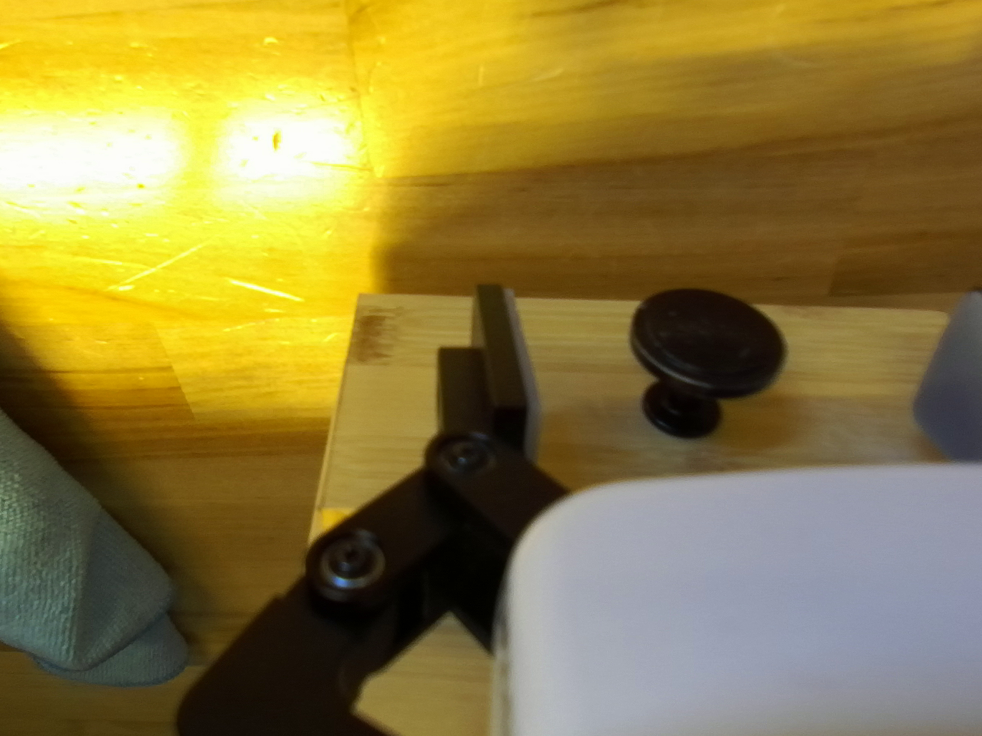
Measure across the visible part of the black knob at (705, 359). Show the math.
True size ≈ 2.6 cm
Opposite edges: (648, 370), (784, 344)
Apparent size = √((784 − 648)² + (370 − 344)²) = 138 px
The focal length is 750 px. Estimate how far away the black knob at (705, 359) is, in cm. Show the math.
Depth = focal length × true size / apparent size = 750 × 2.6 / 138 = 14.1 cm
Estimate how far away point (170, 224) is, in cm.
20.5
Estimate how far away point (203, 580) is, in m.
0.333
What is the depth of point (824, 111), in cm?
17.3
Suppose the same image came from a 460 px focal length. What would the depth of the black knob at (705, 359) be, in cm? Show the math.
Depth = focal length × true size / apparent size = 460 × 2.6 / 138 = 8.7 cm
